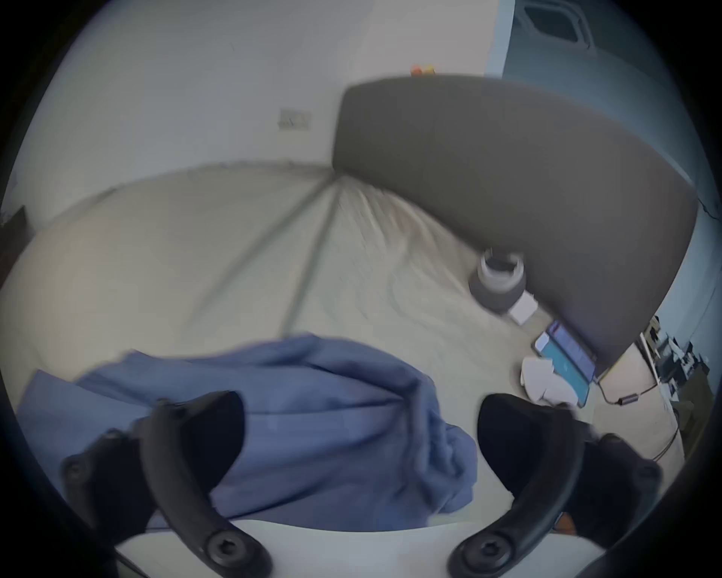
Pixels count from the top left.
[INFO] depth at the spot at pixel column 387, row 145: 700 mm.
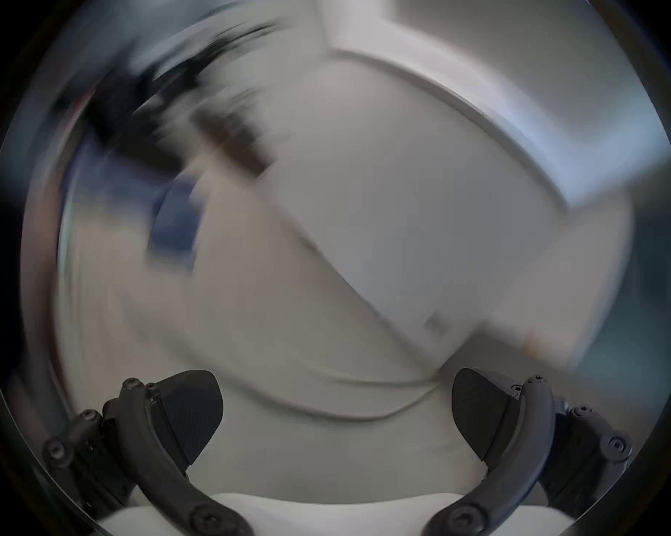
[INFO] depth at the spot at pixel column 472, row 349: 1126 mm.
